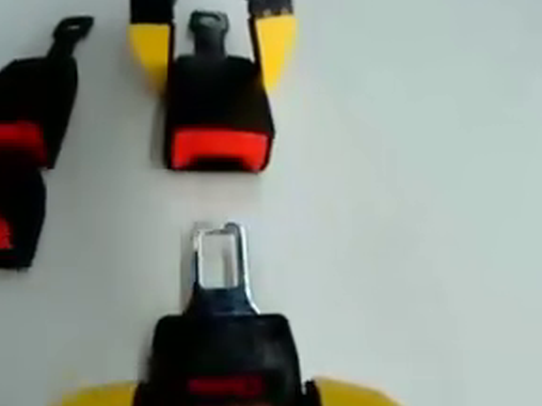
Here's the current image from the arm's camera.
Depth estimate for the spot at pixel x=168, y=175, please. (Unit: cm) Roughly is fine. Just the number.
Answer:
19
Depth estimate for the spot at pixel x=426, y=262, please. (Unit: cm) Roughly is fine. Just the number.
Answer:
18
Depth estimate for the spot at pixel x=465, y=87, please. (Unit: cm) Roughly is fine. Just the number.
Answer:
29
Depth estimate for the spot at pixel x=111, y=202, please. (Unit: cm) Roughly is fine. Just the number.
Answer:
17
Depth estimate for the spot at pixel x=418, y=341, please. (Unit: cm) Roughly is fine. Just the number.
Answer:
16
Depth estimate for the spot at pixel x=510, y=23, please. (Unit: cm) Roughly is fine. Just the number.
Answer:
45
